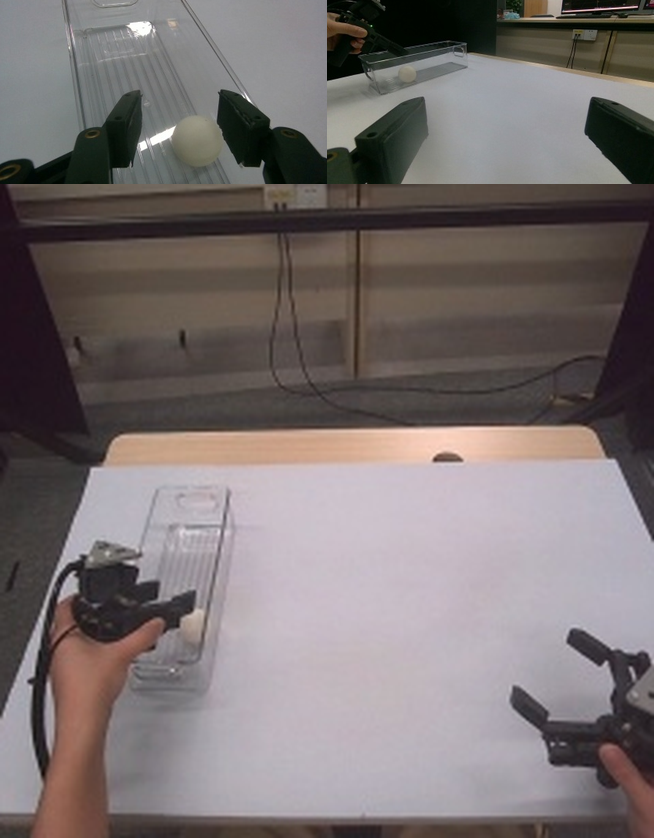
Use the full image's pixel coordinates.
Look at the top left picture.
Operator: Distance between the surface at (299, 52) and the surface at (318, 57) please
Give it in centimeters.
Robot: Measured in 3D, the distance from the surface at (299, 52) to the surface at (318, 57) is 2.9 cm.
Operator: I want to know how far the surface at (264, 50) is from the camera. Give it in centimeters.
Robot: From the lens, the surface at (264, 50) is about 24.3 cm away.
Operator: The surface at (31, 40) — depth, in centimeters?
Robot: The surface at (31, 40) has a depth from the camera of 20.0 cm.
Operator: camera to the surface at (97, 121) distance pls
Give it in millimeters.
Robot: Along the camera's viewing axis, the surface at (97, 121) is 161 mm out.
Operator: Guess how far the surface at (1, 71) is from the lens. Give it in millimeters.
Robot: Seen from the camera, the surface at (1, 71) lies at a depth of 176 mm.
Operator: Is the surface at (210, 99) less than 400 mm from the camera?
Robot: yes
